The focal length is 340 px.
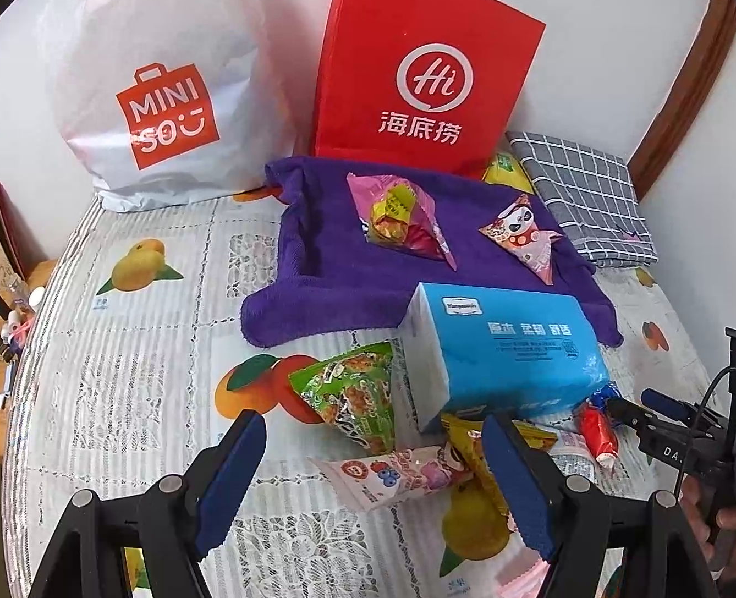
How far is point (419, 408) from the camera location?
8.65 inches

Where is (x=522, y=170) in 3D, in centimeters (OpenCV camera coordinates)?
(23.2, -19.8, 44.8)

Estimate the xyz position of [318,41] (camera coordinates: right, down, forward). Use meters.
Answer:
(-0.062, -0.324, 0.329)

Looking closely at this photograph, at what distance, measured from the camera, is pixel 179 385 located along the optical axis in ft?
0.663

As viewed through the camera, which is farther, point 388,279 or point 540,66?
point 540,66

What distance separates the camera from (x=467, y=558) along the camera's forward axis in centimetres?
15.9

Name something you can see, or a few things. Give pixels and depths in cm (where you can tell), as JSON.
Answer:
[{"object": "green pack", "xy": [352, 395], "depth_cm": 17.8}, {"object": "white strawberry pack", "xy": [395, 475], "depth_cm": 15.2}, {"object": "blue tissue pack", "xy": [500, 351], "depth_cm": 20.0}, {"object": "white MINISO bag", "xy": [160, 82], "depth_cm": 20.9}, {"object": "pink panda pack", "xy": [522, 241], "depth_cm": 35.0}, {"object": "purple towel", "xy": [319, 274]}]

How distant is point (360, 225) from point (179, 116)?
0.711 feet

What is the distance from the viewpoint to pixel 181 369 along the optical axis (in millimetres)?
209

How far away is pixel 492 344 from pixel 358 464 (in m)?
0.111

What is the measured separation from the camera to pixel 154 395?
0.193 m

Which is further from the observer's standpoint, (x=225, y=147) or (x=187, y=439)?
(x=225, y=147)

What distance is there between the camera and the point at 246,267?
279mm

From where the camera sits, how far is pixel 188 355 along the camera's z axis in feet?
0.715

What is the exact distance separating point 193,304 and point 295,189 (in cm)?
14.8

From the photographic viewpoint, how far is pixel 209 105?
0.248 metres

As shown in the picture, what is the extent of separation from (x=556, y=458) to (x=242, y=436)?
21.4cm

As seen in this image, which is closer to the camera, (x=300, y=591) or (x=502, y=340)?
(x=300, y=591)
